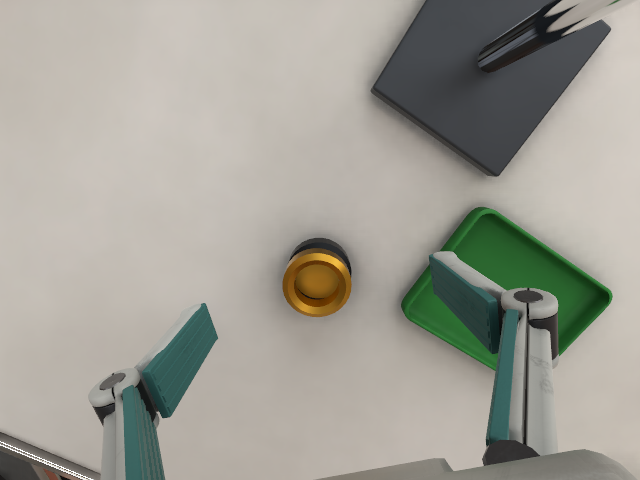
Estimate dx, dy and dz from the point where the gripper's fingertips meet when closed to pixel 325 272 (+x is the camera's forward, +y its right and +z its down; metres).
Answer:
(0.047, 0.004, -0.011)

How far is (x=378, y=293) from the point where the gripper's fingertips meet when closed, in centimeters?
8.3

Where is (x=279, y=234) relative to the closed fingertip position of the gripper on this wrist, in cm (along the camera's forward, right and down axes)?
(5.5, -3.0, -3.9)

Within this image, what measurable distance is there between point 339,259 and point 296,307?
4.5cm

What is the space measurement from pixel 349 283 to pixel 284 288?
0.147 feet

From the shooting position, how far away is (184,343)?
0.145m

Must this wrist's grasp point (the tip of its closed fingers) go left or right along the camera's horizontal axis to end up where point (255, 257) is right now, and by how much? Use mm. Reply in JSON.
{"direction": "left", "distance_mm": 49}

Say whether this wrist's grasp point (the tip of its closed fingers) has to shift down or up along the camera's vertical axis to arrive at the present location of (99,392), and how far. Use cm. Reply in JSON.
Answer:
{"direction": "down", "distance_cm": 2.2}

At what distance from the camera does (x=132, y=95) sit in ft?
0.650

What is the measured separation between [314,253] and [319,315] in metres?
0.046

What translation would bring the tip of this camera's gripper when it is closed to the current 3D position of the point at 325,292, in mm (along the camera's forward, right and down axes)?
(51, 4, 4)

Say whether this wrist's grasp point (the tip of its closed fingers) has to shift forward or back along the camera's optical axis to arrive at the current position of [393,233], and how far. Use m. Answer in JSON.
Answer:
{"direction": "forward", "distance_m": 0.055}

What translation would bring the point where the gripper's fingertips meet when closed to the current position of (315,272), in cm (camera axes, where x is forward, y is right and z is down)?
(4.7, -0.3, -1.1)

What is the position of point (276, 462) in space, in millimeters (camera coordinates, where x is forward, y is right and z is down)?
(283, -41, 211)

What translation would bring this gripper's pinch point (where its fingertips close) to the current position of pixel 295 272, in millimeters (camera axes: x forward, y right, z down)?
(32, -16, -13)

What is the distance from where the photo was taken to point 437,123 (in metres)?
0.191

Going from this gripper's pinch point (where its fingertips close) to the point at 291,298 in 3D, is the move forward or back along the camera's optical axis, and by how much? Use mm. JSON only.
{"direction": "forward", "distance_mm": 37}

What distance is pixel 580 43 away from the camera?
0.180 metres

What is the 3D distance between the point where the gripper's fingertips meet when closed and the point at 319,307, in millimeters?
43

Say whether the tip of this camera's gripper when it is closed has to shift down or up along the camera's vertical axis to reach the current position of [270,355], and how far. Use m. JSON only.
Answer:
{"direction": "down", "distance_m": 0.063}
